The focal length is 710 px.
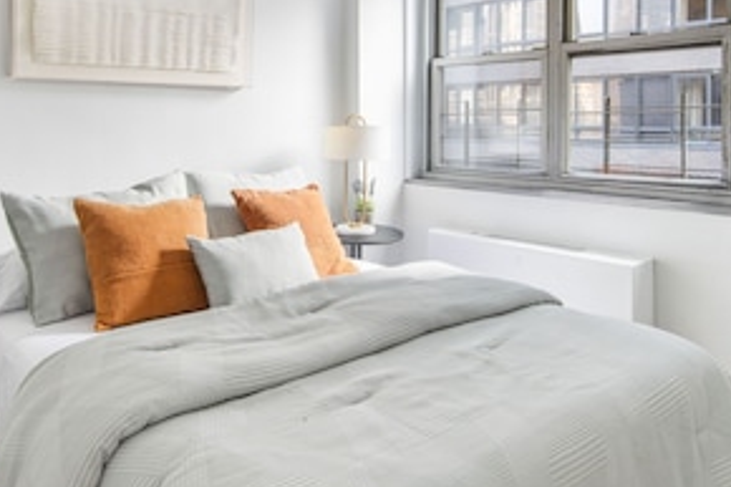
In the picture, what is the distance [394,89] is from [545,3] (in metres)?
0.97

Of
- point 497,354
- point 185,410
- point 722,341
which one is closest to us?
point 185,410

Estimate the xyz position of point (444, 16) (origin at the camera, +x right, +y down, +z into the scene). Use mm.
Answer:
(473, -1366, 4107)

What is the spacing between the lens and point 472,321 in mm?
2206

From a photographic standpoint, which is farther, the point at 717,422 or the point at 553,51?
the point at 553,51

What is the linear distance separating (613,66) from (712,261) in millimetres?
992

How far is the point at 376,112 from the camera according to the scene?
3.96 meters

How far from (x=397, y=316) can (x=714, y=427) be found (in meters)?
0.84

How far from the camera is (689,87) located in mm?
3123

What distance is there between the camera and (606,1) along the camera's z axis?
334 cm

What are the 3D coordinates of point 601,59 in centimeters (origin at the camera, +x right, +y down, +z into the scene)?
(113, -90, 339)

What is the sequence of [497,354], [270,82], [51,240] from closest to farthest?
[497,354] < [51,240] < [270,82]

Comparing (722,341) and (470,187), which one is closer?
(722,341)

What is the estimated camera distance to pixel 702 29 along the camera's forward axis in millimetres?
3016

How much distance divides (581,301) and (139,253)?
1.89 meters

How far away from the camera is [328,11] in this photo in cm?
379

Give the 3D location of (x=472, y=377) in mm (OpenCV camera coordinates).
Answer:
(252, 304, 1797)

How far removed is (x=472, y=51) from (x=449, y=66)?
0.17 metres

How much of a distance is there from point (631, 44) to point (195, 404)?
264 centimetres

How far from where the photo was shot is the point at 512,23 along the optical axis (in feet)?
12.3

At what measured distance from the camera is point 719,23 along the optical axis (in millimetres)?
2960

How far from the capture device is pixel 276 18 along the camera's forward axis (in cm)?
356

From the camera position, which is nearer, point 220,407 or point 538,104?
point 220,407
